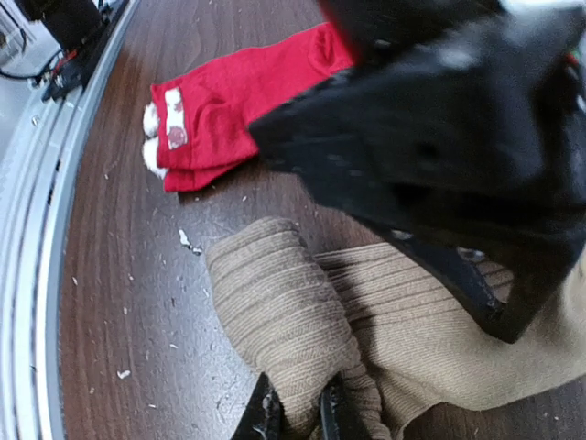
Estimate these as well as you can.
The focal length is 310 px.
Query: Dragging both straight at the camera, does the plain tan-brown ribbed knit sock at pixel (424,352) reach it after the red sock at pixel (226,93)?
Options: no | yes
Result: no
Query: Suppose a hand presses on the camera-view left side of the plain tan-brown ribbed knit sock at pixel (424,352) and shoves it sideways; will the plain tan-brown ribbed knit sock at pixel (424,352) go away from the gripper or toward the gripper?
Options: toward the gripper | away from the gripper
Result: away from the gripper
Query: Suppose the plain tan-brown ribbed knit sock at pixel (424,352) stays put and the red sock at pixel (226,93) gets nudged away from it. Seen from the camera, does the red sock at pixel (226,93) slide left or right?
Options: right | left
Result: left
